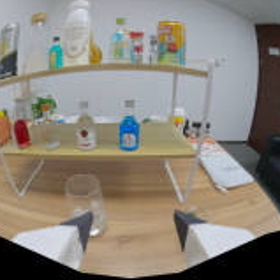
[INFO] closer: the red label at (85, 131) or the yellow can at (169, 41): the yellow can
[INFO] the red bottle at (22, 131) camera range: 27.6 centimetres
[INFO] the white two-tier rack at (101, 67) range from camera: 22.4 centimetres
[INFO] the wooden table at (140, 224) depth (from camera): 31.9 centimetres
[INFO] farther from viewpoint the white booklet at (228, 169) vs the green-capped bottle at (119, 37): the white booklet
